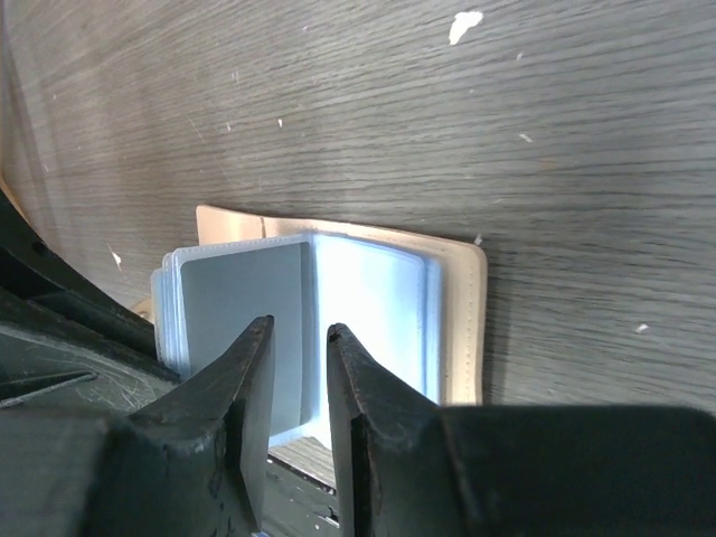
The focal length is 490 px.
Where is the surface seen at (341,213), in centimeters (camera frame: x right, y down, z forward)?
(-0.7, -2.1, 18.7)

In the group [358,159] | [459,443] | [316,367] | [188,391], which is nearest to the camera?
[459,443]

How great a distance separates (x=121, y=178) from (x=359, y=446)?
11.13 inches

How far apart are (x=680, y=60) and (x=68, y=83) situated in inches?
13.23

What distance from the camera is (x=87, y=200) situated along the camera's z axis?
33.3 cm

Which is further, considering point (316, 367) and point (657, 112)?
point (316, 367)

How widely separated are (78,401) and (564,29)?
0.191 m

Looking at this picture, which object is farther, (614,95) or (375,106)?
(375,106)

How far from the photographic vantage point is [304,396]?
0.204 m

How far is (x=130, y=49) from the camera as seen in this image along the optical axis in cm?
25.1

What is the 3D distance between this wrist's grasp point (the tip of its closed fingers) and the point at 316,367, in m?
0.060

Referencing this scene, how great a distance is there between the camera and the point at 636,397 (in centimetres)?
13.8

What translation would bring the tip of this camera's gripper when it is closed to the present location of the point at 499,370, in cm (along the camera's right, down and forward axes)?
(6.4, 1.3, 1.4)

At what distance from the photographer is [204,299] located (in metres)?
0.168

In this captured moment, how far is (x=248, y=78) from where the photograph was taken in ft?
0.658

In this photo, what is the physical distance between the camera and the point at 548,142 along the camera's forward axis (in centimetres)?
13.6

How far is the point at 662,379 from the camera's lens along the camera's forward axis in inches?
5.24

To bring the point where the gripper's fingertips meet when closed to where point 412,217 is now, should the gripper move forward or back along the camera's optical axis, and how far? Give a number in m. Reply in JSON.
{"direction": "forward", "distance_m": 0.020}

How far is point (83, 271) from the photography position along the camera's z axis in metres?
0.371

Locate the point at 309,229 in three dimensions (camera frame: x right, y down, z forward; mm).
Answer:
(-20, -16, 198)

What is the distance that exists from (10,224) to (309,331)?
124 millimetres

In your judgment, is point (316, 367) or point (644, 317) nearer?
point (644, 317)

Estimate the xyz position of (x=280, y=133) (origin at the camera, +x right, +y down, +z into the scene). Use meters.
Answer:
(-0.032, -0.055, 0.197)

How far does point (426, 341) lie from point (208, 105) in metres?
0.147

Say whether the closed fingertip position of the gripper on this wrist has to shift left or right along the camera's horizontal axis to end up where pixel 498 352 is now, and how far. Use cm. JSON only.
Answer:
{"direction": "right", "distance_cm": 6.3}

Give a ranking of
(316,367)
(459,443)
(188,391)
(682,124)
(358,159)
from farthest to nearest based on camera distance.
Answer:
1. (316,367)
2. (358,159)
3. (682,124)
4. (188,391)
5. (459,443)
